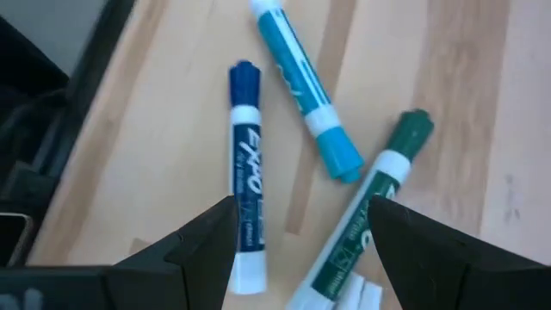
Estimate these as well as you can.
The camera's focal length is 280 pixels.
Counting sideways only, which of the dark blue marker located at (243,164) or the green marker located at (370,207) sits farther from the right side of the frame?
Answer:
the dark blue marker
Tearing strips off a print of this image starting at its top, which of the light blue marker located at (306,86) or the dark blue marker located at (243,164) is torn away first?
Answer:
the light blue marker
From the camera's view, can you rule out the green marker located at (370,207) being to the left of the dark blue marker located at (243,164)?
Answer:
yes
